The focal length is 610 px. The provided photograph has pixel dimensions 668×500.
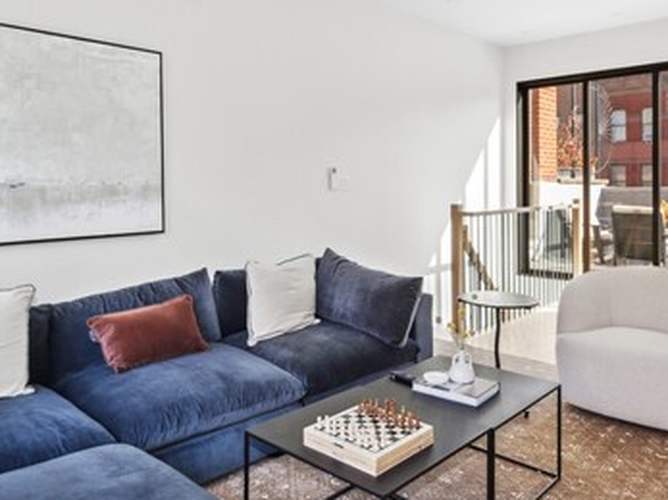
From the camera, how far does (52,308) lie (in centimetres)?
285

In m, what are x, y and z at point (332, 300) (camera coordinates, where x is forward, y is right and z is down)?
(3.67, -0.01, 0.29)

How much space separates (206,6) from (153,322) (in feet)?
6.66

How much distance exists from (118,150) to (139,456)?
74.9 inches

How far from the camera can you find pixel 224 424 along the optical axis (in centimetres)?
265

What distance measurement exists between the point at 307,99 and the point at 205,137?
3.22 feet

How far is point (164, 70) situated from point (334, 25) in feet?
5.30

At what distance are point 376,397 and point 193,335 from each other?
1.05 metres

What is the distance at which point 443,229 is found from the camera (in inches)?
231

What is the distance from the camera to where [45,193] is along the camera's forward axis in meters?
3.08

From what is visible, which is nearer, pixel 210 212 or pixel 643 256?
pixel 210 212

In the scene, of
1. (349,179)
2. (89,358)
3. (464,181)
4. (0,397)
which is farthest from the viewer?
(464,181)

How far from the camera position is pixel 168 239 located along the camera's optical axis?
3644 mm

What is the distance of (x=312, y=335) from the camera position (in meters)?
3.38

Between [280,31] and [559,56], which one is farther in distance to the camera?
[559,56]

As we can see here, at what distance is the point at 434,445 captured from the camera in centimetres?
210

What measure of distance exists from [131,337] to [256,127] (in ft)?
5.88

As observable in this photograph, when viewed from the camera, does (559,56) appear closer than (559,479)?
No

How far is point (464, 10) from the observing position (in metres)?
5.25

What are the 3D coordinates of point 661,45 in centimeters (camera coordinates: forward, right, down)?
(573, 317, -199)

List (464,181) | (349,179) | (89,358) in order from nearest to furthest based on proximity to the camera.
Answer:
(89,358) → (349,179) → (464,181)

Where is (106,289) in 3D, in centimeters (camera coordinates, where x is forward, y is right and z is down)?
(340, -126, 21)

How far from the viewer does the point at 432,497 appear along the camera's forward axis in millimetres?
2543
